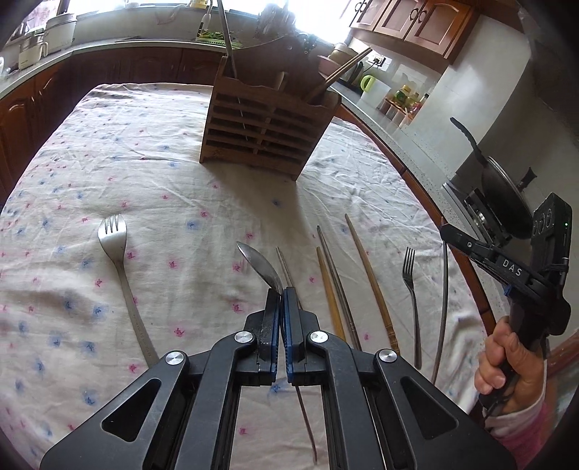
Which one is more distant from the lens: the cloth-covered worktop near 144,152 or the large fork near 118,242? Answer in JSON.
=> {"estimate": "cloth-covered worktop"}
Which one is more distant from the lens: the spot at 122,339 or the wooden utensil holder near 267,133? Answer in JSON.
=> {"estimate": "wooden utensil holder near 267,133"}
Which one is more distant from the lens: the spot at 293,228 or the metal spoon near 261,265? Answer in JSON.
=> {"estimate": "spot at 293,228"}
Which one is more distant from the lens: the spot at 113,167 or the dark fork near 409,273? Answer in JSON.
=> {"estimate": "dark fork near 409,273"}
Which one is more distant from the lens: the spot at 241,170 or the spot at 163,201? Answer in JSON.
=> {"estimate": "spot at 241,170"}
